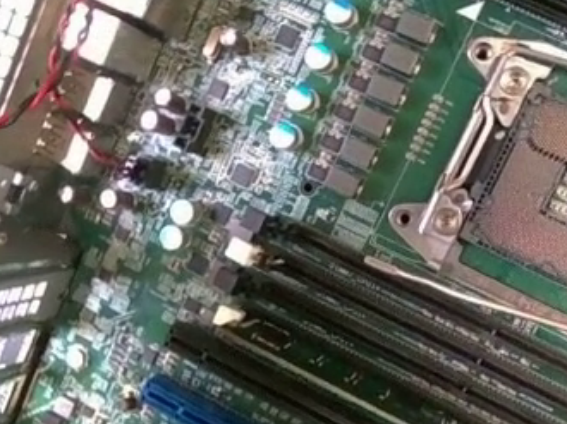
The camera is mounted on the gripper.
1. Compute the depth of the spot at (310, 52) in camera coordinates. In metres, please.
Roughly 0.211 metres.
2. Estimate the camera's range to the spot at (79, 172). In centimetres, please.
Roughly 22.6 centimetres.
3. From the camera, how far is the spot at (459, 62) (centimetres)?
Roughly 20.6 centimetres.
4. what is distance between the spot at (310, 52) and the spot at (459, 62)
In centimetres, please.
Roughly 4.6 centimetres.
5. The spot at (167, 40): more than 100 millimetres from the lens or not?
Yes.
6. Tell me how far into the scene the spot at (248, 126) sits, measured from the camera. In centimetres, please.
Roughly 22.5 centimetres.
